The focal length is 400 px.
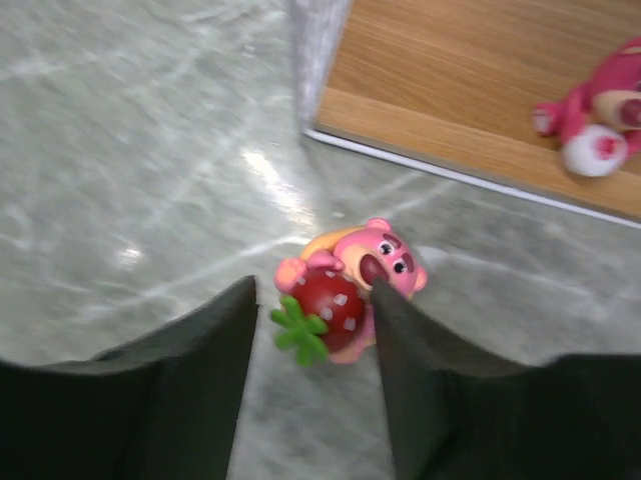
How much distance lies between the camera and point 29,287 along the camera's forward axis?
0.18 metres

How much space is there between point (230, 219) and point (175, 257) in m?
0.03

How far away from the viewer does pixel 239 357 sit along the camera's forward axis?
4.65 inches

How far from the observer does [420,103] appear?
0.19m

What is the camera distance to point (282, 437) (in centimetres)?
17.7

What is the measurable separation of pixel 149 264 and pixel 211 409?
0.12 metres

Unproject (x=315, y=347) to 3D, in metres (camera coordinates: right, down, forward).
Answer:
(-0.004, 0.037, 0.134)

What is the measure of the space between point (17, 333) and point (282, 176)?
0.14 meters

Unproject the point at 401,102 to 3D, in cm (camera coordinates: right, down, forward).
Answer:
(3.5, -6.5, 19.0)

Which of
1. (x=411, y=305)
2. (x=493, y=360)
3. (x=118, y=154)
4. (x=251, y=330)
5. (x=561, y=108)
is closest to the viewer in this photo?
(x=493, y=360)

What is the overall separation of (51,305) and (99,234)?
0.04 m

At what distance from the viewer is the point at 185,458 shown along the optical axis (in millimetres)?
78

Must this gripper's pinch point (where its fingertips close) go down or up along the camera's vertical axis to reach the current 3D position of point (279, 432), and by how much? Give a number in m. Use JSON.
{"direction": "down", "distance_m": 0.070}

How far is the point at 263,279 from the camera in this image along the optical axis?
0.19 meters

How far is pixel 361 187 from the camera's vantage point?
196 mm

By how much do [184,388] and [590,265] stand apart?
197 mm

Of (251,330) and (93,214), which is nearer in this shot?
(251,330)

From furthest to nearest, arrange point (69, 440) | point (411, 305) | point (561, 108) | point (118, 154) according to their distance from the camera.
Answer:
point (118, 154) → point (561, 108) → point (411, 305) → point (69, 440)

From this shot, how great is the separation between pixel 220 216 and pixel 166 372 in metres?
0.13

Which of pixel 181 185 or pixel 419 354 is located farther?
pixel 181 185

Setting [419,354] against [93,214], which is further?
[93,214]

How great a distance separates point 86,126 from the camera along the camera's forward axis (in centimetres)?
19.8

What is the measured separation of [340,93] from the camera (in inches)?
7.46

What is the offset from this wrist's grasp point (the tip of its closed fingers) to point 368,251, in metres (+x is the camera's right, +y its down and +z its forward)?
(0.020, -0.013, -0.002)

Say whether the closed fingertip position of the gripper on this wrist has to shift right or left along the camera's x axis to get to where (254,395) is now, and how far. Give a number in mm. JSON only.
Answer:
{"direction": "left", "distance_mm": 28}

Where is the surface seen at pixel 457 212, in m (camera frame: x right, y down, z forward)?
(0.064, -0.013, 0.196)

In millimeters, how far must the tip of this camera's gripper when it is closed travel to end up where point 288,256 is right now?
44
